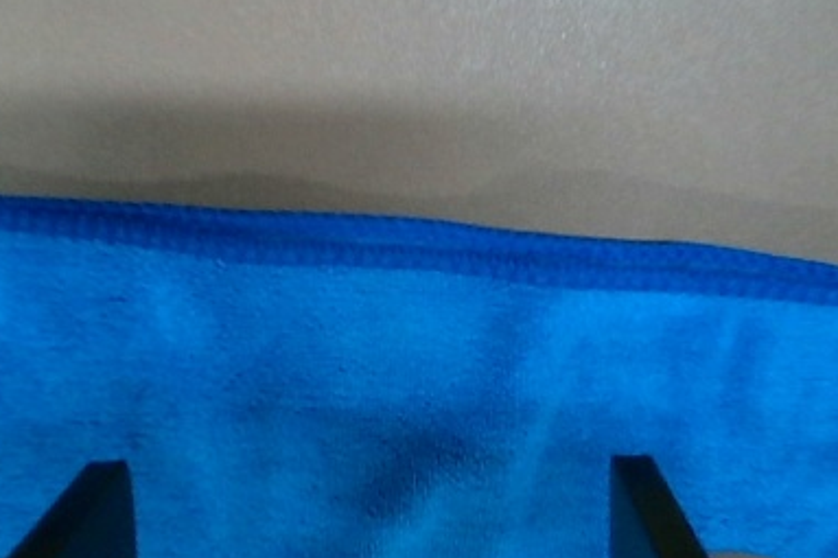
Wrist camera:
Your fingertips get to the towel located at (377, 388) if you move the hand 0.0 inches right, 0.5 inches up and 0.7 inches forward.
